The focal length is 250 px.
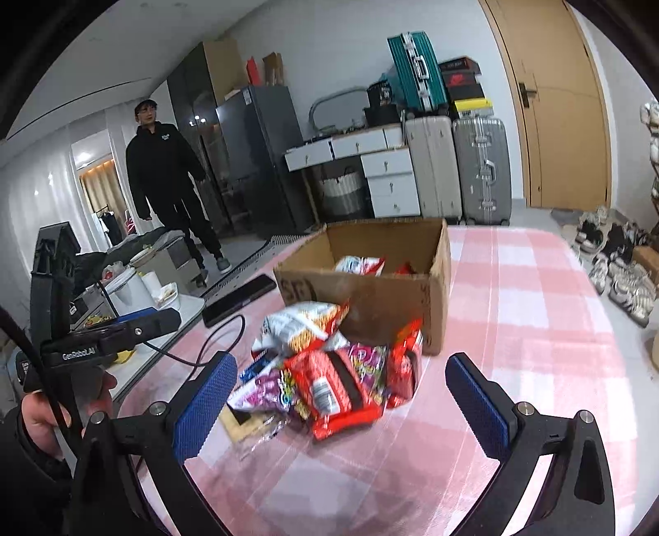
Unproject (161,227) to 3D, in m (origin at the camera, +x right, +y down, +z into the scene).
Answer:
(-1.463, -0.474, 1.650)

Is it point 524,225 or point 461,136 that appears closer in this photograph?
point 461,136

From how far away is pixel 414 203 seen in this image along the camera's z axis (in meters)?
1.65

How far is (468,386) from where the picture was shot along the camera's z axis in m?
0.08

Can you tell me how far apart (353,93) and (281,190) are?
1.05 m

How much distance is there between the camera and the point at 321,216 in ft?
7.06

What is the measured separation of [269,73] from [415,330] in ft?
8.84

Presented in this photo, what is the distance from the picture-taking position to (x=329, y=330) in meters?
0.25

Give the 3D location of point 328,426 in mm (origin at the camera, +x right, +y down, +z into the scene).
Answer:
(-10, 109, 175)

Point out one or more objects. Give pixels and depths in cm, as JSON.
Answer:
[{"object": "person", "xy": [165, 177], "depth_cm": 136.5}, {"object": "red packet", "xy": [334, 392], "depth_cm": 18.9}]

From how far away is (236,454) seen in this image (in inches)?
8.21

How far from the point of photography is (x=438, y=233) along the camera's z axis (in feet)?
1.10

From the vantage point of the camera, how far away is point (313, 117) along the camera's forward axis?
1927 mm

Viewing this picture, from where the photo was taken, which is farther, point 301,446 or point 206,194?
point 206,194

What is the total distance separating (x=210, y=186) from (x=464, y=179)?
255.4 centimetres

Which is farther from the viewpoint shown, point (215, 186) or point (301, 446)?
point (215, 186)

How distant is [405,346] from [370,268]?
16.4 cm

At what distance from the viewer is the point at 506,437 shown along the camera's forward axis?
0.05m
